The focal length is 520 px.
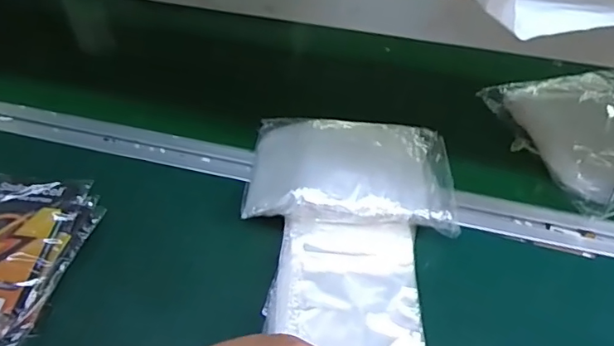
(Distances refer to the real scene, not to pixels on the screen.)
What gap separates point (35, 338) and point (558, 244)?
478 mm

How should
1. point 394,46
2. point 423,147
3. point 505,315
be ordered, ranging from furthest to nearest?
point 394,46
point 423,147
point 505,315

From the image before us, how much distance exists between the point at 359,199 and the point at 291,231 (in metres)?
0.068

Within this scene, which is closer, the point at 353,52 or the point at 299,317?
the point at 299,317

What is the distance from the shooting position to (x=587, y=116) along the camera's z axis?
54.2cm

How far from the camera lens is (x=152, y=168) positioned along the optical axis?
522 millimetres

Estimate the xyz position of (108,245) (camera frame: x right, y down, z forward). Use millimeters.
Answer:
(-185, 67, 476)

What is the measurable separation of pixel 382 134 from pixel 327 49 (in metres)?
0.453

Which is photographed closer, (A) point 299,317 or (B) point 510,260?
(A) point 299,317

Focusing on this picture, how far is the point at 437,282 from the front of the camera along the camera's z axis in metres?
0.473

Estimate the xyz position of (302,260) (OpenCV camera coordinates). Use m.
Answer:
(-0.004, 0.078, 0.464)

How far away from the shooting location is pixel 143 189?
512mm

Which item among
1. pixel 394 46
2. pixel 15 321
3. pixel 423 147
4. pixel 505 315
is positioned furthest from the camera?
pixel 394 46

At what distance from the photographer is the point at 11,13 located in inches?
31.84

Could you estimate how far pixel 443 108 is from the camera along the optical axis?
93.0cm

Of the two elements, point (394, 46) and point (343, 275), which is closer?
point (343, 275)

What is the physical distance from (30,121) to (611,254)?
635 millimetres

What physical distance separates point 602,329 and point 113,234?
440 mm

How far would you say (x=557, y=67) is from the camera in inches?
26.72

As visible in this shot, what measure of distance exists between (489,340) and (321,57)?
628mm

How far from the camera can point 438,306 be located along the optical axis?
45.4cm

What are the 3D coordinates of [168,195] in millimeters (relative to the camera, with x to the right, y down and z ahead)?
(-139, 22, 517)

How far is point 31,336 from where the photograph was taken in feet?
1.370
